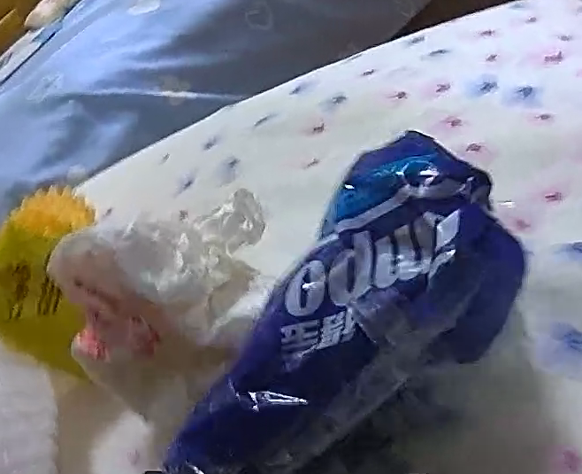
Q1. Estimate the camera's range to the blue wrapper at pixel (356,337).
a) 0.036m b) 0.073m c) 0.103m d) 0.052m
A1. c)

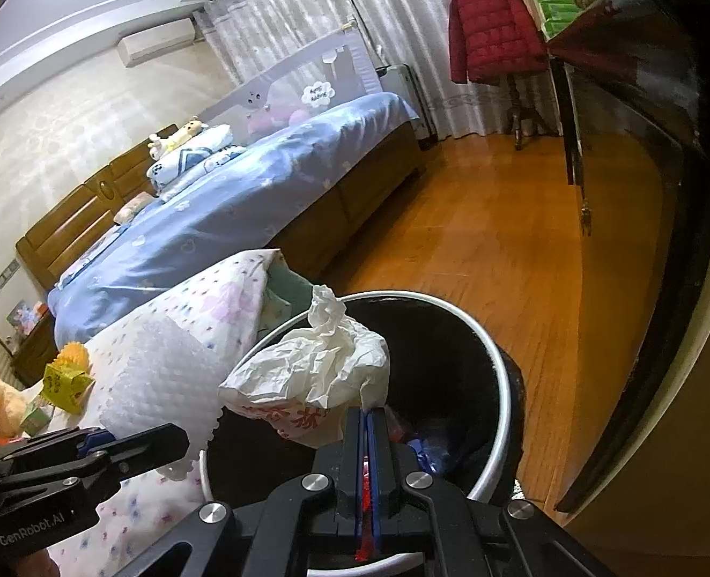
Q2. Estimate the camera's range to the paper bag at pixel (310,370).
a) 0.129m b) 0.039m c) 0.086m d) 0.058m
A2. a)

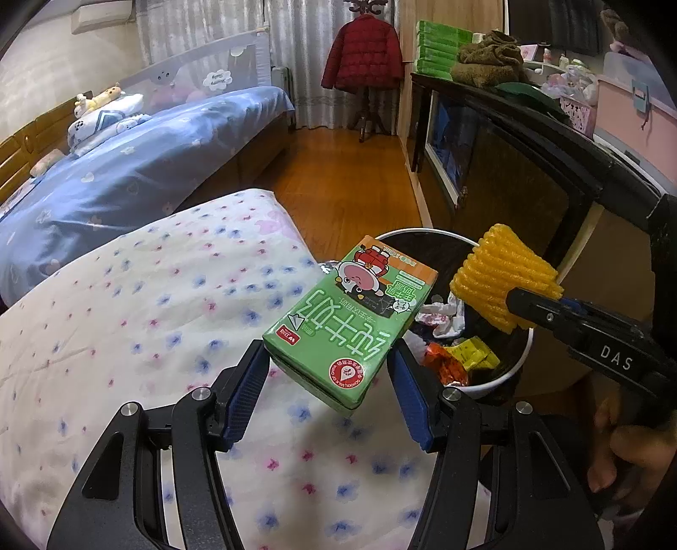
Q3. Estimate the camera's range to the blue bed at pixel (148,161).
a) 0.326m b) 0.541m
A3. b)

